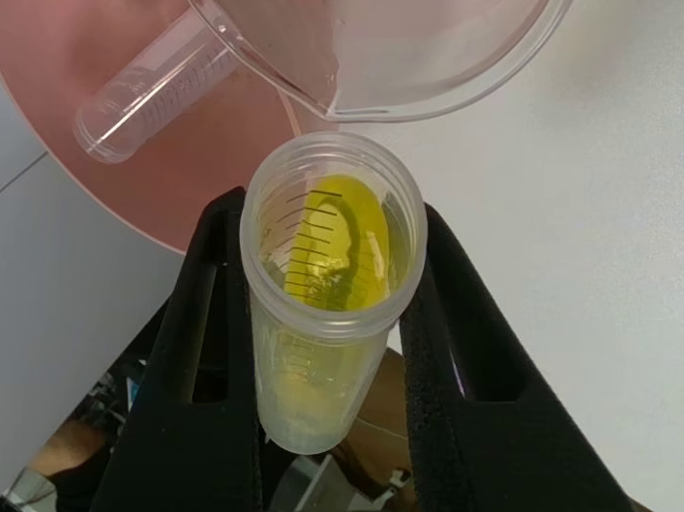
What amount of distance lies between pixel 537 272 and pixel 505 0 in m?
0.130

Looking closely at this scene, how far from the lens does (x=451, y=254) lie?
0.106 m

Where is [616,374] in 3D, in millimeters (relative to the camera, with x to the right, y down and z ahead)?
(130, 57, 318)

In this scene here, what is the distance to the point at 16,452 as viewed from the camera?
62.0cm

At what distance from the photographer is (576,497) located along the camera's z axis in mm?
69

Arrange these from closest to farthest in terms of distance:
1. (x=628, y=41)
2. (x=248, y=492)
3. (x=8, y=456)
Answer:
(x=248, y=492)
(x=628, y=41)
(x=8, y=456)

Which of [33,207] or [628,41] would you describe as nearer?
[628,41]

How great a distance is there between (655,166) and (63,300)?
484mm

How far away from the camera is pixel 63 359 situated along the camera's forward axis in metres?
0.607

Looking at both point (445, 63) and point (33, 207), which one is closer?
point (445, 63)

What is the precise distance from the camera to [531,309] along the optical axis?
314 mm

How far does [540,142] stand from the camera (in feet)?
0.800

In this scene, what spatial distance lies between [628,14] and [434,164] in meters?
0.099

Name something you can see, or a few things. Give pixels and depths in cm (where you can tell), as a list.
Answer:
- pink bowl (82, 14): 25.1 cm
- beaker (391, 4)
- empty clear tube (150, 93)

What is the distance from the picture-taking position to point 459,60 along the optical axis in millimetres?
234

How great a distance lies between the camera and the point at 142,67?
0.791 ft

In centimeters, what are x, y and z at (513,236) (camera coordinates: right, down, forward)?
(7.4, -0.9, 28.6)

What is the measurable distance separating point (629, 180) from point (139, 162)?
20.3 cm
